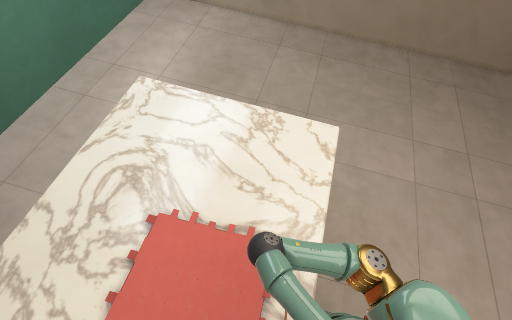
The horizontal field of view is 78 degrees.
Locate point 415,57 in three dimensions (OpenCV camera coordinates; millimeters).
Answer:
(1708, -1098, 3417)

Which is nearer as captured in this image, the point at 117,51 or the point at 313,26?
the point at 117,51

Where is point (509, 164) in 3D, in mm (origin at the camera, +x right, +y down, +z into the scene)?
(2054, 36, 2585)

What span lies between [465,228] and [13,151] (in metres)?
3.169

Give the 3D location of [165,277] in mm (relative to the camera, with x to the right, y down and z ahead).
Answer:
(-303, 393, 1067)

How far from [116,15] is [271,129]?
56.61 inches

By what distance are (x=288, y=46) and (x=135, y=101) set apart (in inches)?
85.09

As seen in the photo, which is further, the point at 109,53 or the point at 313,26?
the point at 313,26

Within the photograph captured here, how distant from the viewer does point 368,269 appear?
0.755m

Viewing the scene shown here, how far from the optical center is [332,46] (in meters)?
3.400

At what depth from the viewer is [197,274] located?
1082mm

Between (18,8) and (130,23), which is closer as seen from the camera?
(18,8)

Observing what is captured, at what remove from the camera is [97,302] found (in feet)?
3.370

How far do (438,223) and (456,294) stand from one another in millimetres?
468

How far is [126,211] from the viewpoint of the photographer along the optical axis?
4.031 ft

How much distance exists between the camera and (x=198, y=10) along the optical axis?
3.597m

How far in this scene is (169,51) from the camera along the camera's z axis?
3086mm

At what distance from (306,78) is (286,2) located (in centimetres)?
102.6

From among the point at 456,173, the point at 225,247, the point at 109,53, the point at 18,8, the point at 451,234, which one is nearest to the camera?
the point at 225,247

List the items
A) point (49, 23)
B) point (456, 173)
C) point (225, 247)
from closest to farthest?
point (225, 247) → point (49, 23) → point (456, 173)

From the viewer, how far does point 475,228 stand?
2.188 m

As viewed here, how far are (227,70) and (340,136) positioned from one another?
1218 millimetres

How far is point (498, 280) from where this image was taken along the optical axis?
1.976 metres
